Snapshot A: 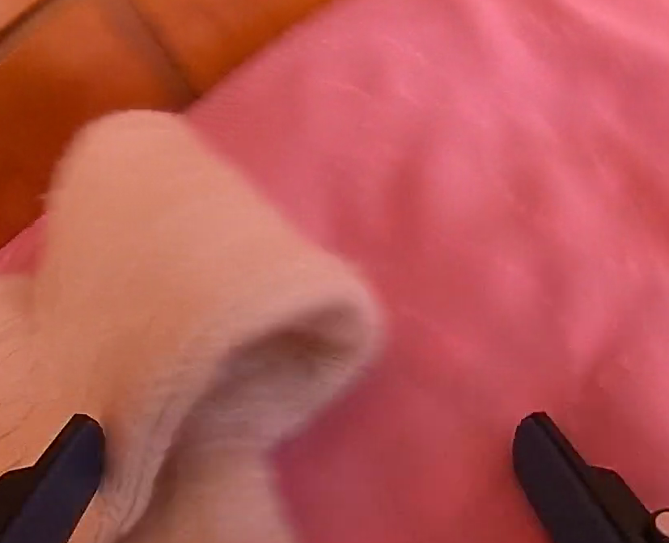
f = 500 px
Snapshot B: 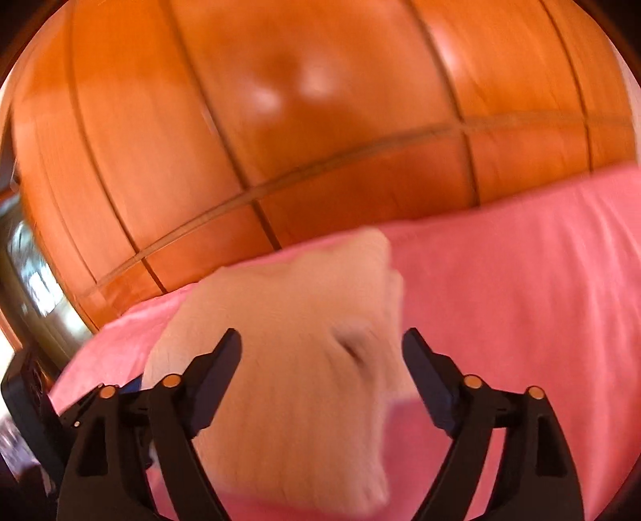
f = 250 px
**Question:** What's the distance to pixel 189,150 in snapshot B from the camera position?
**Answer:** 0.394 m

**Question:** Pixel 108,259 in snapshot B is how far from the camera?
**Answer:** 0.576 m

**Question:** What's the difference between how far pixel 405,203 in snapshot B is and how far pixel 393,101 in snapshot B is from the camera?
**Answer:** 0.095 m

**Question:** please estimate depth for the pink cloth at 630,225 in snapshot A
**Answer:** 0.137 m

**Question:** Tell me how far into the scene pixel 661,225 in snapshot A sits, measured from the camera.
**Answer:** 0.130 m

